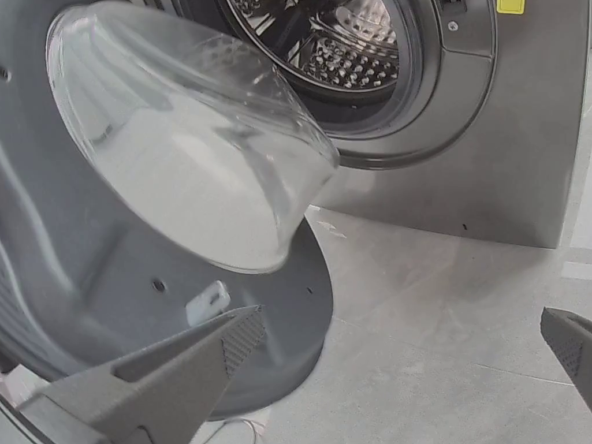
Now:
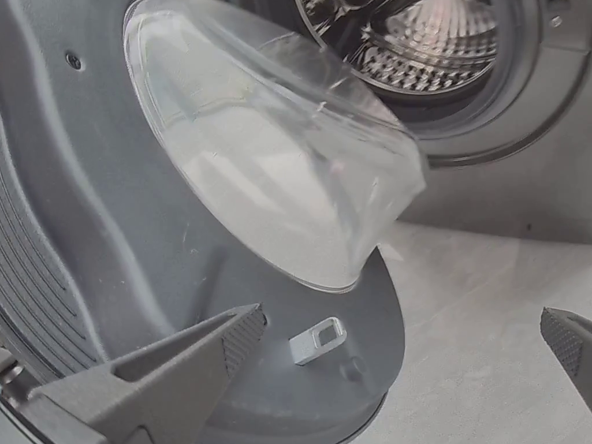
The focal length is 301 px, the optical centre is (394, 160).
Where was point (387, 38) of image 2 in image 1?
[337, 29]
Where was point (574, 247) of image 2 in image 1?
[513, 248]
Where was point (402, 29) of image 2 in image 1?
[352, 19]
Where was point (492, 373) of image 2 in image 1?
[424, 369]
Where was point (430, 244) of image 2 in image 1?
[374, 238]
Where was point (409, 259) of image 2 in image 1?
[352, 252]
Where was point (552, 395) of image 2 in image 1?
[481, 395]
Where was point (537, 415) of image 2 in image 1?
[465, 413]
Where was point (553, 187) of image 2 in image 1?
[480, 190]
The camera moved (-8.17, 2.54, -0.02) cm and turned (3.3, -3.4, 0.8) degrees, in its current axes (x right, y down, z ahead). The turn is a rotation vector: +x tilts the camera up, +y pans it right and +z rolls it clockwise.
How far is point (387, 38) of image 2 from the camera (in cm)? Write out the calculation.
Match in image 1: (337, 29)
Lens distortion: too large to triangulate
Depth ~ 65.3 cm
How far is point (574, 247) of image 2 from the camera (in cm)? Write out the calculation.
Match in image 1: (513, 248)
Lens distortion: too large to triangulate
Depth ~ 50.8 cm
